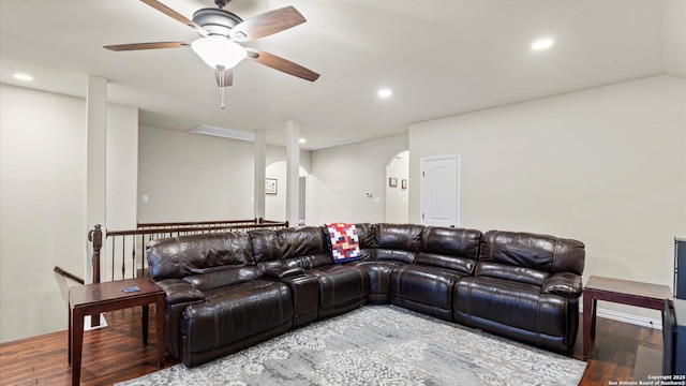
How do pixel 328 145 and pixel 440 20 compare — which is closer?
pixel 440 20

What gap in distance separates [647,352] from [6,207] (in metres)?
7.29

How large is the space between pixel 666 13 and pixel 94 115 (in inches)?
213

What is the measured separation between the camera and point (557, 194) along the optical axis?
4.17m

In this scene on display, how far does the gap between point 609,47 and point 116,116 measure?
6130mm

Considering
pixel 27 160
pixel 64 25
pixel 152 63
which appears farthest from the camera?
pixel 27 160

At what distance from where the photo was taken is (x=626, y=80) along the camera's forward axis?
11.9 feet

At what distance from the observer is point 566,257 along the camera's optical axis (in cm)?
323

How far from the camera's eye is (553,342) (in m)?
2.77

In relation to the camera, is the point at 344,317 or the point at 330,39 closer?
the point at 330,39

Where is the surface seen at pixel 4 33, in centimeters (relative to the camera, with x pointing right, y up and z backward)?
(-292, 137, -274)

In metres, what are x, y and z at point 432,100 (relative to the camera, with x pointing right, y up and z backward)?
(1.25, 1.30, -4.44)

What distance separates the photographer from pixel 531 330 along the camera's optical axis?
288cm

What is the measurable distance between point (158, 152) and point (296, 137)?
9.61 ft

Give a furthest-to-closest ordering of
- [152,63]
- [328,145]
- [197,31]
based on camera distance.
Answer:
[328,145], [152,63], [197,31]

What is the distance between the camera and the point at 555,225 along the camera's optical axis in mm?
4191

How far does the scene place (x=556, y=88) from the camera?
3.91m

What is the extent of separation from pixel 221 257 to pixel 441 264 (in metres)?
2.60

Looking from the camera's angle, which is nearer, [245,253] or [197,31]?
[197,31]

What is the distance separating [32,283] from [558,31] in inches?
260

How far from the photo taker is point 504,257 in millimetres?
3590

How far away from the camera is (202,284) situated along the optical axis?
3029mm

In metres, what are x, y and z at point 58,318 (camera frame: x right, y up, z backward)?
(-3.94, -1.75, -4.40)
